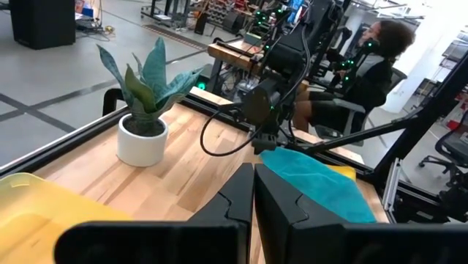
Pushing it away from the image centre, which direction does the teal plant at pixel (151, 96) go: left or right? Left.
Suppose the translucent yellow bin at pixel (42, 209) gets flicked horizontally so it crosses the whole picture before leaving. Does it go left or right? Right.
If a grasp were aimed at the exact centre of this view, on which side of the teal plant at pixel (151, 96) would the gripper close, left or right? Right.
